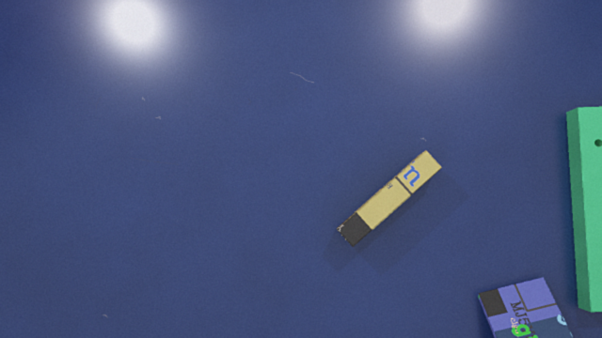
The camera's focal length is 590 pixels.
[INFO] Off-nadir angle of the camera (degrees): 5
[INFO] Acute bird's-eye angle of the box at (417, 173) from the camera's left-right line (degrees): 41
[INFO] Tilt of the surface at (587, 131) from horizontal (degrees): 0
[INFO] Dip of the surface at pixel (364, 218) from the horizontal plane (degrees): 0
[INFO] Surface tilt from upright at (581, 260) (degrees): 0
